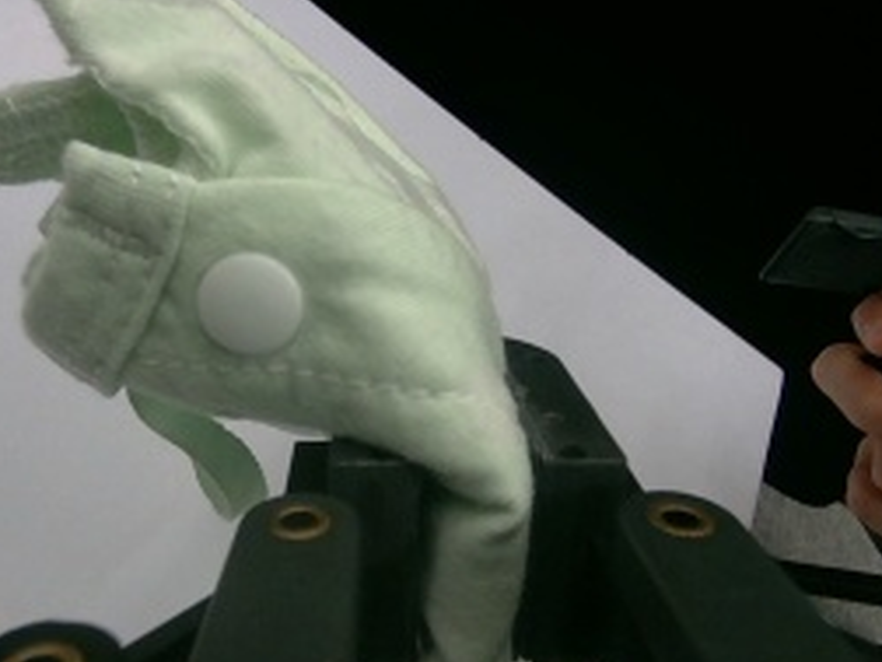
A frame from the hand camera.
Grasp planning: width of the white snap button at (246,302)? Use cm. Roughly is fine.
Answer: 1 centimetre.
